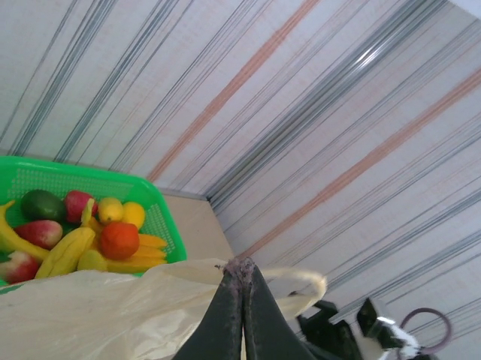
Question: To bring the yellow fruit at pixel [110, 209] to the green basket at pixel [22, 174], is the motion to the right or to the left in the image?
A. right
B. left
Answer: B

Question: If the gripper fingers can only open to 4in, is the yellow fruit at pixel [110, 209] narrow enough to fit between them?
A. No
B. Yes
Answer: B

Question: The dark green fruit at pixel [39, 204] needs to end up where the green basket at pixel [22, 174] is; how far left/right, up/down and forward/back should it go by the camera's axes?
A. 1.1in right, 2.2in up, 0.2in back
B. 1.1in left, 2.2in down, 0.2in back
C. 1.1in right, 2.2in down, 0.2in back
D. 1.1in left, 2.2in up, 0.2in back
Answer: D

